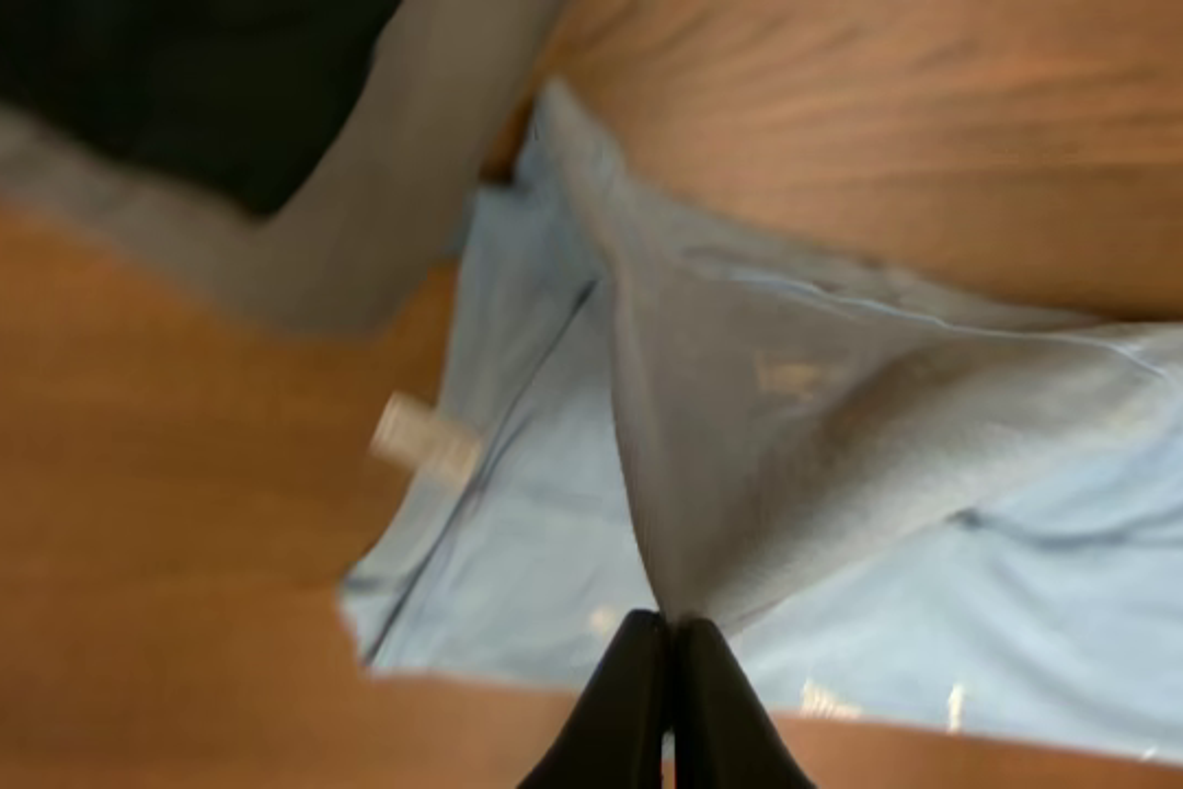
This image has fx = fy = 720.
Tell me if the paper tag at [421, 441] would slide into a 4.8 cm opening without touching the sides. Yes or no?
yes
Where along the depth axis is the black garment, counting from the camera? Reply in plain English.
22.2 cm from the camera.
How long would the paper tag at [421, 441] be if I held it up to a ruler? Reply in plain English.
4.8 cm, roughly.
